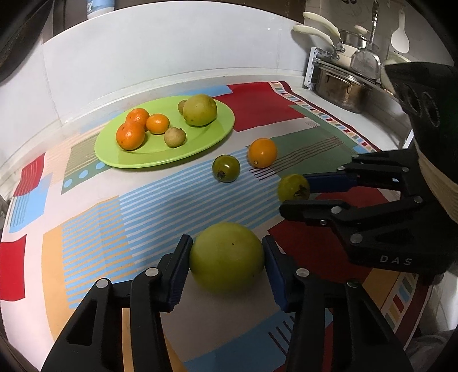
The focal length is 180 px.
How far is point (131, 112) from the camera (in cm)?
21.5
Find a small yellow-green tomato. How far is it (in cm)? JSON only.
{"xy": [293, 187], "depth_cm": 12.9}
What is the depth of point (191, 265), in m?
0.096
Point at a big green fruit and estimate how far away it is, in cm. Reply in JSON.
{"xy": [225, 257], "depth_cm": 8.7}
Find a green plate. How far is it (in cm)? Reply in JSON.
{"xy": [160, 157], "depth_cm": 18.0}
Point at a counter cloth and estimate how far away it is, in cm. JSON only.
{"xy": [94, 206], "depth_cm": 15.4}
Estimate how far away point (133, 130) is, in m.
0.193
